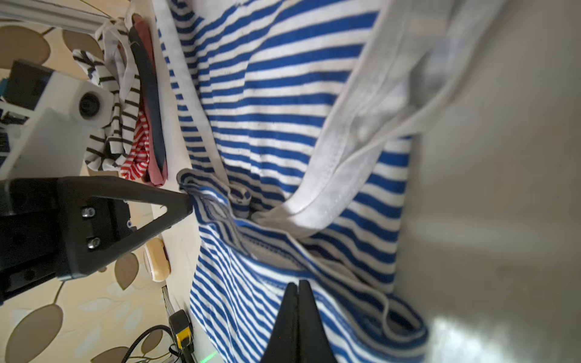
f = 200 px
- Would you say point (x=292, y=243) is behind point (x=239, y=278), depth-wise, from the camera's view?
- no
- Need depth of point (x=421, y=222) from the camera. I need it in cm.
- Point (x=421, y=222) sits about 7.6 centimetres away.
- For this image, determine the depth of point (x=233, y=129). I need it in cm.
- Roughly 14.9 centimetres.
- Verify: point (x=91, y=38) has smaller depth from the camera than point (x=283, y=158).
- no
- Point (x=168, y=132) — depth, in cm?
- It's about 30.7 centimetres away.
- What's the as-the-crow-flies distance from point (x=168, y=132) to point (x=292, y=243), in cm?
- Around 28.4 centimetres.
